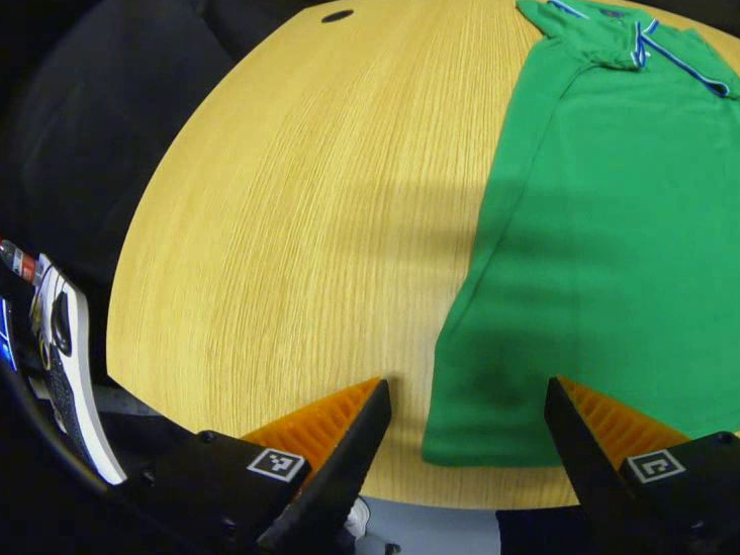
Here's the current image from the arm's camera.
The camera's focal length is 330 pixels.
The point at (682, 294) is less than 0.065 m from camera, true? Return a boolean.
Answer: false
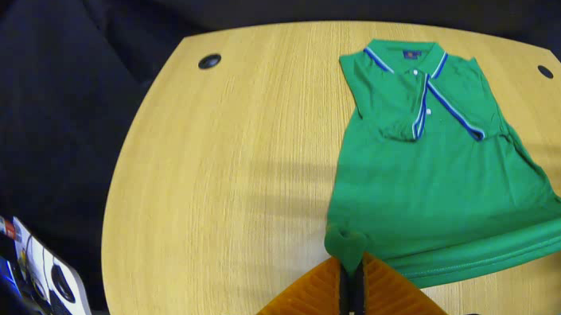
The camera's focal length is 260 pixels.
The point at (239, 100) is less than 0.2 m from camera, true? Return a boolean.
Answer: false
